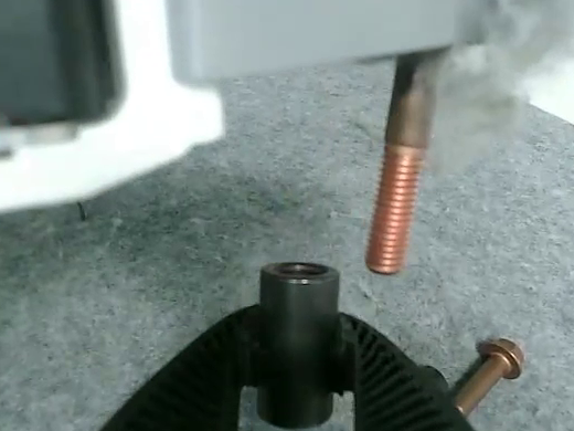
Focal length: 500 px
[INFO] the black sleeve at [298, 319] z-depth: 109 millimetres
[INFO] the point at [101, 300] z-depth: 238 millimetres
[INFO] the point at [573, 147] z-depth: 380 millimetres
[INFO] the point at [393, 197] z-depth: 102 millimetres
[INFO] the point at [105, 377] z-depth: 208 millimetres
[INFO] the point at [331, 328] z-depth: 114 millimetres
[INFO] spatial distance the black sleeve at [298, 319] to the point at [101, 300]: 157 millimetres
[INFO] camera range to the point at [277, 180]: 318 millimetres
